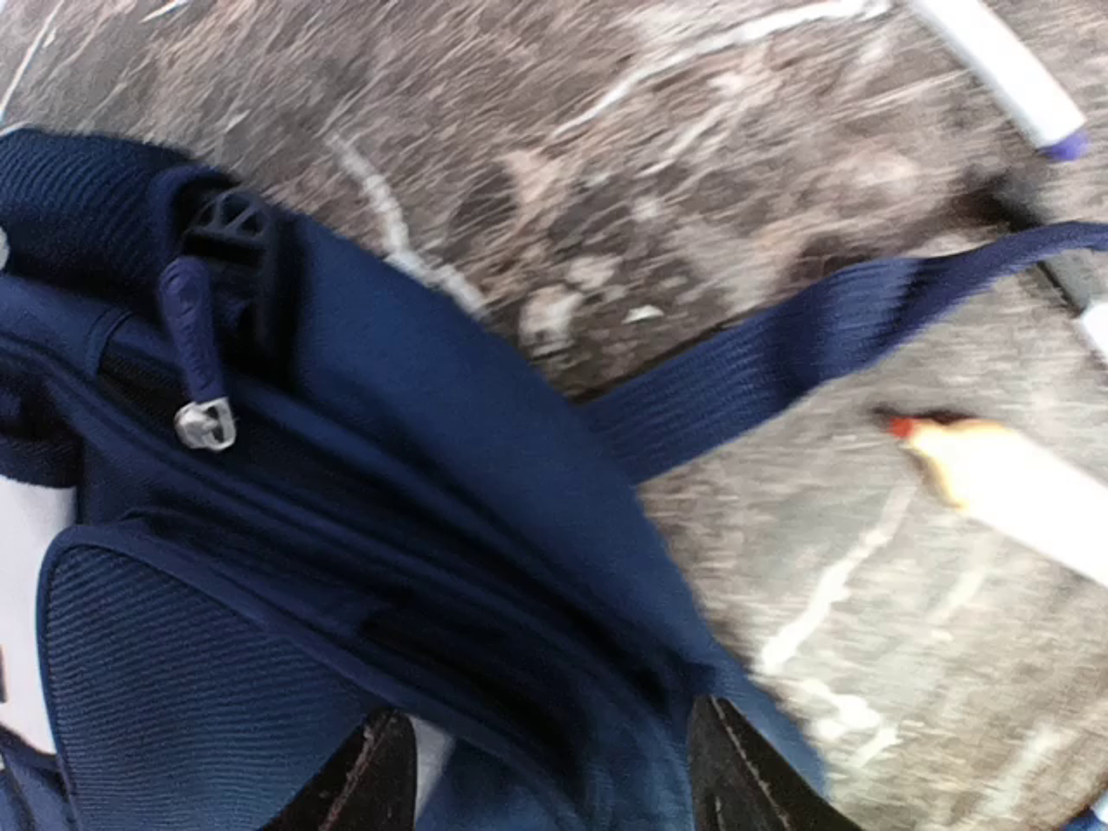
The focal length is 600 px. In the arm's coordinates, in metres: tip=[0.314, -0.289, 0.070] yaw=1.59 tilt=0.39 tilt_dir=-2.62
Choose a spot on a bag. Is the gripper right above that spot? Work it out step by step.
Bag: at (305, 506)
Going straight down, the gripper lands at: (571, 679)
Gap right in the image ≈ -0.053 m
Gap up in the image ≈ 0.035 m
Image right, in the arm's axes = (cos(yaw), sin(yaw)) = (cos(1.59), sin(1.59)) = (-0.019, 1.000)
Image up, in the arm's axes = (-sin(yaw), cos(yaw)) = (-1.000, -0.019)
Move = gap right * image right + gap up * image up = -0.053 * (-0.019, 1.000) + 0.035 * (-1.000, -0.019) = (-0.034, -0.054) m
Goal = tip + move = (0.314, -0.289) + (-0.034, -0.054) = (0.280, -0.343) m
Distance to move = sqrt((-0.034)^2 + (-0.054)^2) = 0.064 m
Lined up (within 0.02 m)? 0.064 >= 0.02, so no
